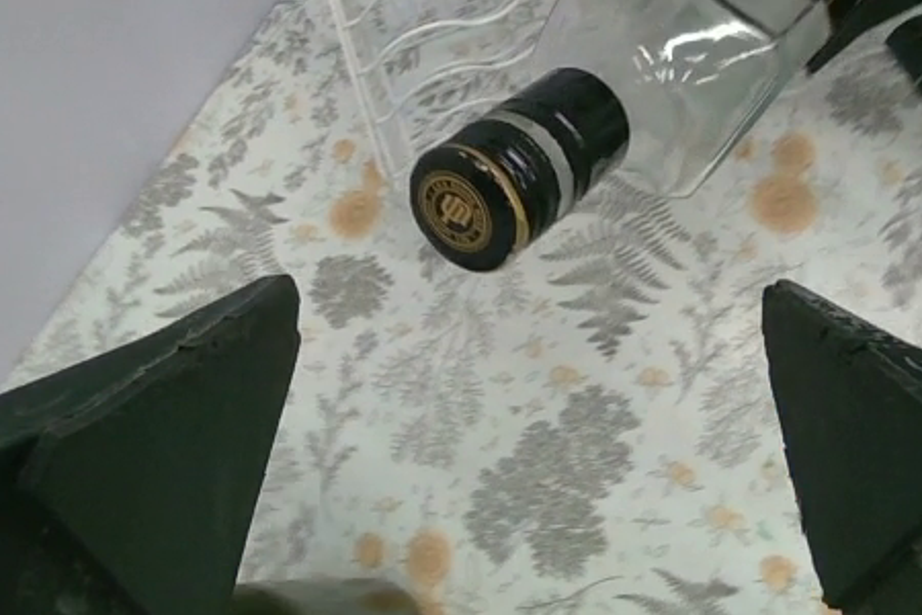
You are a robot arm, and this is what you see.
**Which vertical direction in the frame gets the brown label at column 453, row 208 over to the wine bottle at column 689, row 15?
A) down
B) up**
B) up

**As seen in the frame, on which horizontal side of the brown label are the fingertips?
A) left
B) right**
B) right

**Assuming the gripper stays put, which way should the wine bottle be moved to align with it? Pick left or right.
A) right
B) left**
B) left

